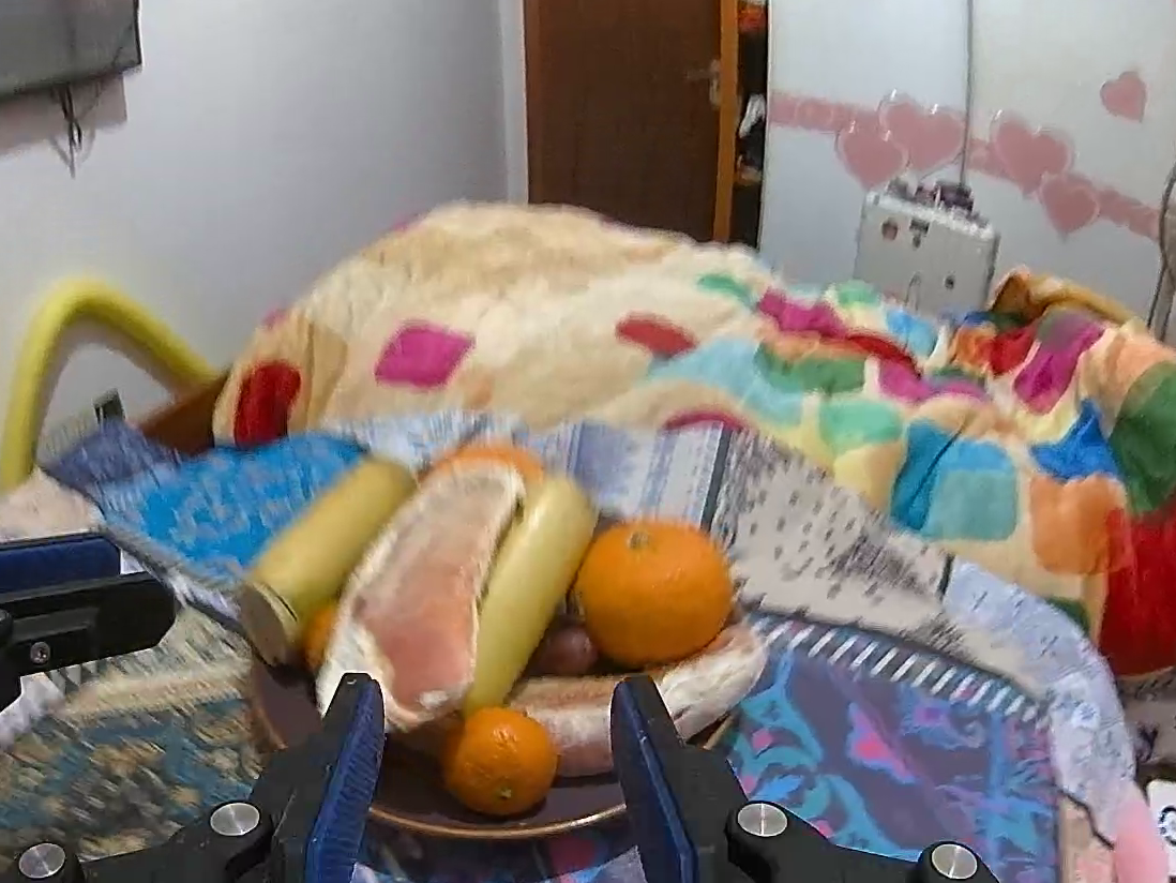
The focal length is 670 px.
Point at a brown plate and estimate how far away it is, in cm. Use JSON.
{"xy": [412, 798], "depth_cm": 19.7}
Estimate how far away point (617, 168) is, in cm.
233.5
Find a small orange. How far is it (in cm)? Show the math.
Position in the image: (501, 760)
Opposite edges: (448, 737), (549, 787)
Size in the image = sqrt((549 - 448)^2 + (787 - 737)^2) = 113 px
Real size: about 3.3 cm
Depth = focal length * real size / size in the image = 670 * 3.3 / 113 = 19.6 cm
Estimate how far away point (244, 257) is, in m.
1.465
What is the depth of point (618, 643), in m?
0.236
